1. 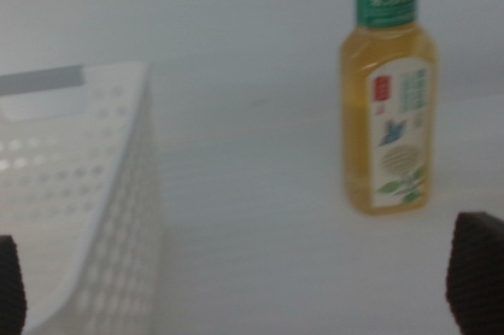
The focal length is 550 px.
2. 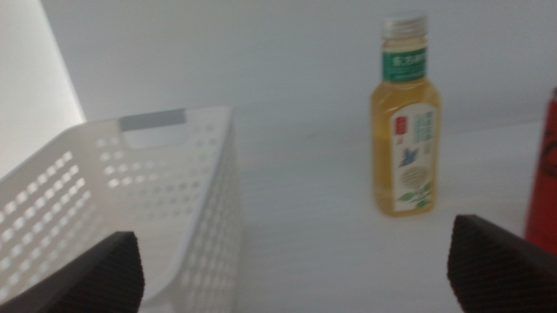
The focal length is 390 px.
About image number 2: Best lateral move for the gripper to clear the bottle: left.
